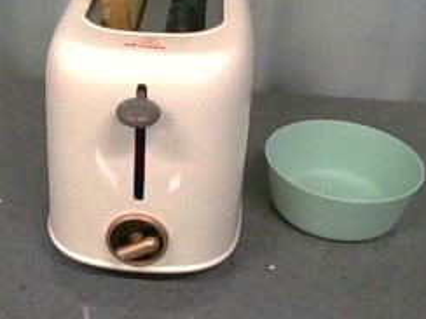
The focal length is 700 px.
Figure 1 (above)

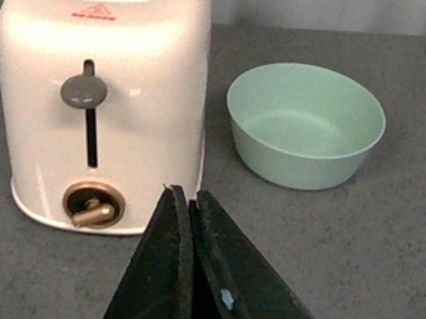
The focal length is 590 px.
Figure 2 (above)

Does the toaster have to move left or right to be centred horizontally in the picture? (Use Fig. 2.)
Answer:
Right
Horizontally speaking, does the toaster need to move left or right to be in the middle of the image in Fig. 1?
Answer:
Right
